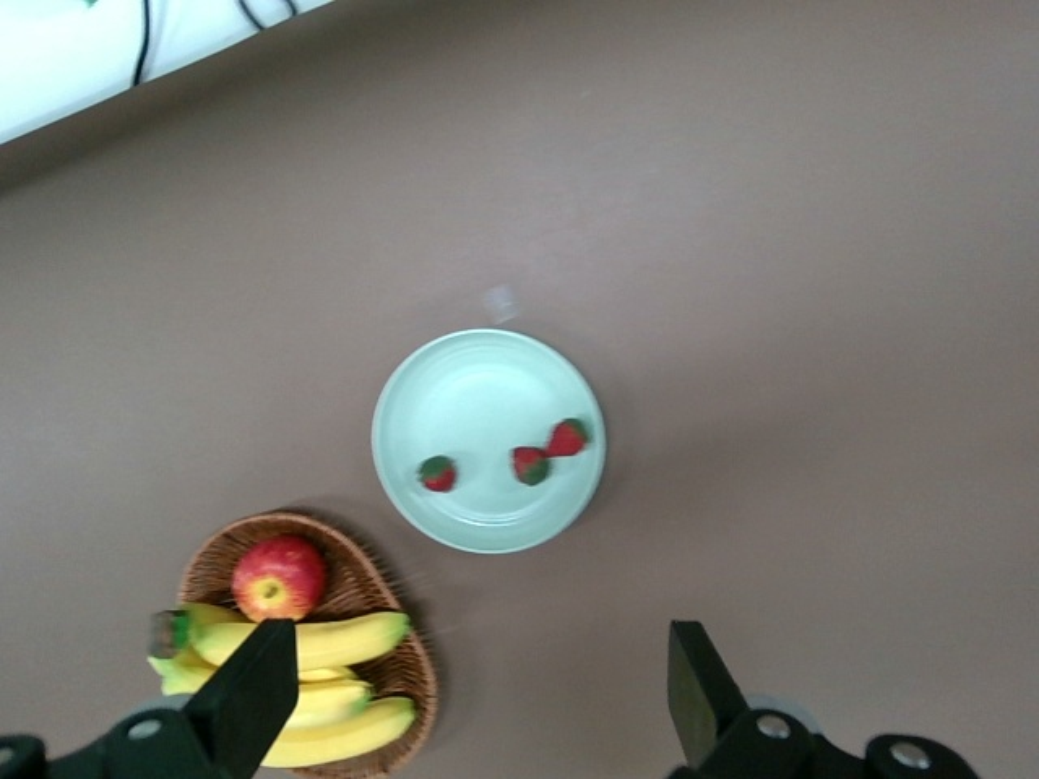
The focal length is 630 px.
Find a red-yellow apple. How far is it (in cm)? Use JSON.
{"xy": [280, 576], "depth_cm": 53.4}
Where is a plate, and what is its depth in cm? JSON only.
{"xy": [481, 393], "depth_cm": 55.6}
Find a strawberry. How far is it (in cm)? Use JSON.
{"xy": [569, 438], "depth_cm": 53.3}
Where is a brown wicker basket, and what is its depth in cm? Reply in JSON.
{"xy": [359, 591], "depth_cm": 58.3}
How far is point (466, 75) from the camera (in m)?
0.523
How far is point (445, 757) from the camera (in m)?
0.619
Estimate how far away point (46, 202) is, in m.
0.576
